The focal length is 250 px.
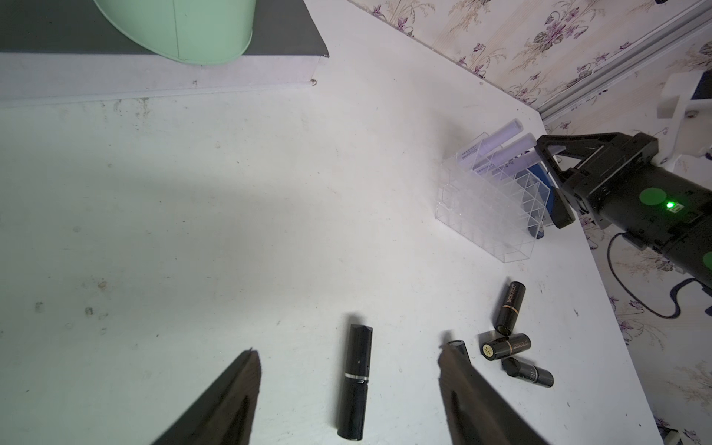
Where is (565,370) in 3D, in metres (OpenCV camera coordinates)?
(0.323, 0.214, 0.376)

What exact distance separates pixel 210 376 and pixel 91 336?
7.2cm

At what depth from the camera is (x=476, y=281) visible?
0.337m

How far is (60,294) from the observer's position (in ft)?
0.488

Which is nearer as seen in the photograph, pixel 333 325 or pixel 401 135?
pixel 333 325

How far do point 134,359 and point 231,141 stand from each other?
0.552 ft

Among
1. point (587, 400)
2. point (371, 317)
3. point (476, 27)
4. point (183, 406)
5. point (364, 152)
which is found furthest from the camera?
point (476, 27)

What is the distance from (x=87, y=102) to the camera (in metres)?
0.184

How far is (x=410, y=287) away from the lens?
27.9 centimetres

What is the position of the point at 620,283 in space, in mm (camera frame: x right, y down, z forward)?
(630, 142, 584)

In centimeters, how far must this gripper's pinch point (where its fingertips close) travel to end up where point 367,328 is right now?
13.2

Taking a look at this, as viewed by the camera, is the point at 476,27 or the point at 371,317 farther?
the point at 476,27

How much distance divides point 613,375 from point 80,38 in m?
0.793

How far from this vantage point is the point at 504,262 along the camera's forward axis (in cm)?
38.2

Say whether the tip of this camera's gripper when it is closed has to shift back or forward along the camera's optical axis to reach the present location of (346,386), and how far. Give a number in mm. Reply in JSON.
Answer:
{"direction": "forward", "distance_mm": 107}

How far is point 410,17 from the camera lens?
0.469 meters

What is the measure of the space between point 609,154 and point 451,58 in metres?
0.426

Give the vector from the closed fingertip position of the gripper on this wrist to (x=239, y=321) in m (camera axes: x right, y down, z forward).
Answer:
(-0.085, 0.022, 0.094)

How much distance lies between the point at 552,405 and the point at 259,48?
0.532 metres

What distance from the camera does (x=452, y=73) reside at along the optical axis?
1.615ft

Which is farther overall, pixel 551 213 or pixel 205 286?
pixel 551 213

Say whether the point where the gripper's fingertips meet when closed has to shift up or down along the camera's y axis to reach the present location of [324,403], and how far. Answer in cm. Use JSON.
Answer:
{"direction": "down", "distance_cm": 8.8}

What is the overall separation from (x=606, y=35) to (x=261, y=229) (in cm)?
82.6

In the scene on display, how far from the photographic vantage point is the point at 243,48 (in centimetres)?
21.0

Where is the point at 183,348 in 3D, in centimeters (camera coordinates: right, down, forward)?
(-11.4, 8.2, 16.9)

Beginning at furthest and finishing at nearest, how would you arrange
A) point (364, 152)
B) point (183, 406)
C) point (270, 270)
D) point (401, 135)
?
1. point (401, 135)
2. point (364, 152)
3. point (270, 270)
4. point (183, 406)

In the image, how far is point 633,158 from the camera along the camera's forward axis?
0.221 metres
